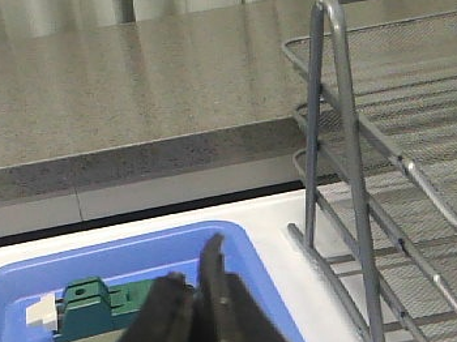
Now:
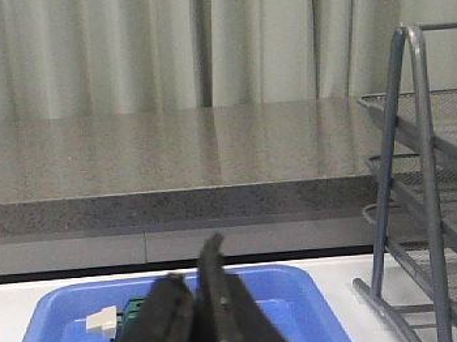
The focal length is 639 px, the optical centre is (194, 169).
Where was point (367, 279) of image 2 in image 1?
[300, 222]
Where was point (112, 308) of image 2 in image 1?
[51, 296]
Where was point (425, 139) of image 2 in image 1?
[348, 124]
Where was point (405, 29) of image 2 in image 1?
[324, 4]
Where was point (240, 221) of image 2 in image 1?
[173, 171]
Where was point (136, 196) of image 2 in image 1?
[63, 159]
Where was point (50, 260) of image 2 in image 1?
out of view
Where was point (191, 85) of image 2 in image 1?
out of view
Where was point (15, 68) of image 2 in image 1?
out of view
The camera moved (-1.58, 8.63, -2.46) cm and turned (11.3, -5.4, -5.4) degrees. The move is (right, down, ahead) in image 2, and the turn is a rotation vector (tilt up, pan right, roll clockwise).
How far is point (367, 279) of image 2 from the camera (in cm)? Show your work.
Same point in image 1: (300, 222)
Lens distortion: small
Corrected for the turn = (300, 222) rotated by (-11.3, 5.4, 5.4) degrees = (357, 369)
Shift in y = 369 - 279 = 90 px
Pixels from centre = 369 - 169 = 200 px
Depth = (focal length × move down - pixels from centre × move ahead) / shift = (639 × 8.63 - 200 × (-2.46)) / 90 = (5514.57 - (-492)) / 90 = 6006.57 / 90 = 66.7 cm
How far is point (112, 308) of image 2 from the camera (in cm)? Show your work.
Same point in image 1: (51, 296)
Lens distortion: small
Corrected for the turn = (51, 296) rotated by (-11.3, 5.4, 5.4) degrees = (89, 418)
Shift in y = 418 - 308 = 110 px
Pixels from centre = 418 - 169 = 249 px
Depth = (focal length × move down - pixels from centre × move ahead) / shift = (639 × 8.63 - 249 × (-2.46)) / 110 = (5514.57 - (-612.54)) / 110 = 6127.11 / 110 = 55.7 cm
